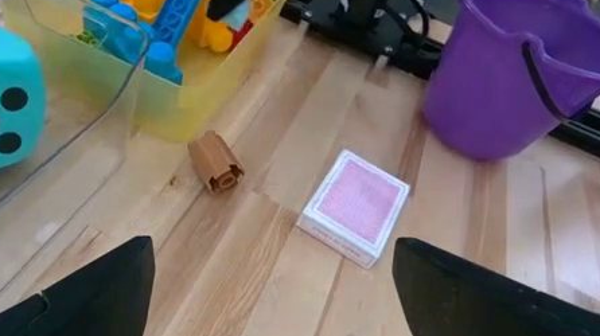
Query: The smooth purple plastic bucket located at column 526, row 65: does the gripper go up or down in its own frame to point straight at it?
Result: Up.
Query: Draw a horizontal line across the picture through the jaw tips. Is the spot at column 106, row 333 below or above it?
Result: Below.
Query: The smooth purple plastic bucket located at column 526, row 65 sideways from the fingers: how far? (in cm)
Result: Right 21.6 cm.
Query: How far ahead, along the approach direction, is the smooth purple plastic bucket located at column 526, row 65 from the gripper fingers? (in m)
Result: 0.257 m.
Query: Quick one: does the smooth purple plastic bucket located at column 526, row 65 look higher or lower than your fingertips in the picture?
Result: Higher.
